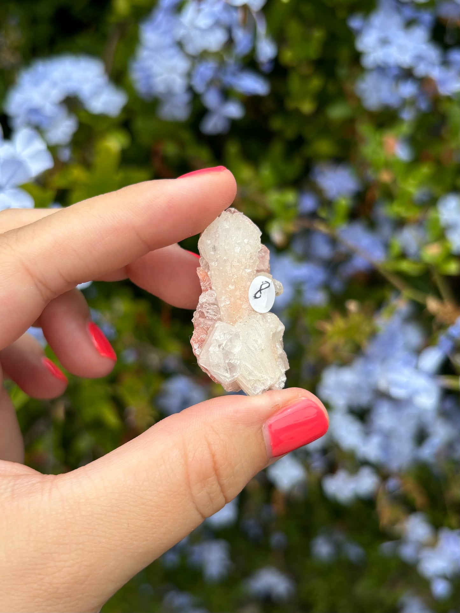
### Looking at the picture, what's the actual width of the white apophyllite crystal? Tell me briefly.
Just about 20 mm.

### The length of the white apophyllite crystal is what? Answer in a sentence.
I'd say 41 mm.

